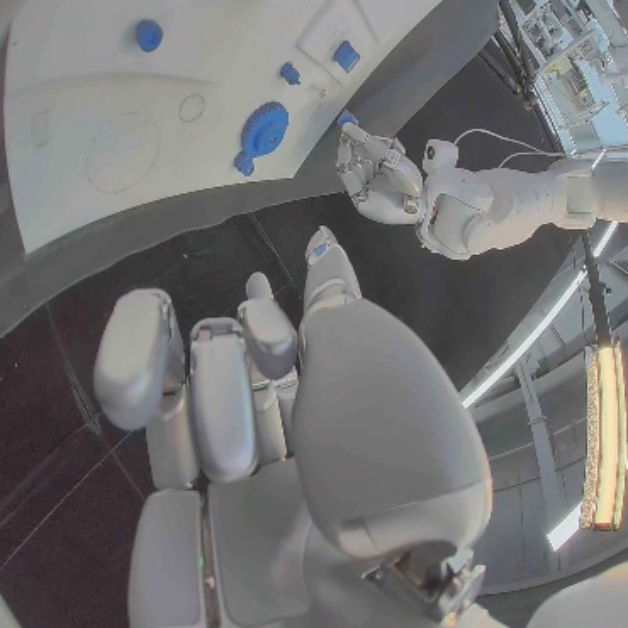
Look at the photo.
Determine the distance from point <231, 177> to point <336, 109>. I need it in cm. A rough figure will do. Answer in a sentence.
The real-world distance between point <231, 177> and point <336, 109> is approximately 19 centimeters.
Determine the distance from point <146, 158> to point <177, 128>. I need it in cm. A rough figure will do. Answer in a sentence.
The real-world distance between point <146, 158> and point <177, 128> is approximately 3 centimeters.
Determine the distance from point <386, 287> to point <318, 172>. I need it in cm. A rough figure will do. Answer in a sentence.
The real-world distance between point <386, 287> and point <318, 172> is approximately 66 centimeters.
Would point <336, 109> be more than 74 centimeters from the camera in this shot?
No
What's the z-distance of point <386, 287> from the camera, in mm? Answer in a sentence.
Seen from the camera, point <386, 287> lies at a depth of 1030 millimeters.
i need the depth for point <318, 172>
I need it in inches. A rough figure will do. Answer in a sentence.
The camera sees point <318, 172> at a depth of 19 inches.
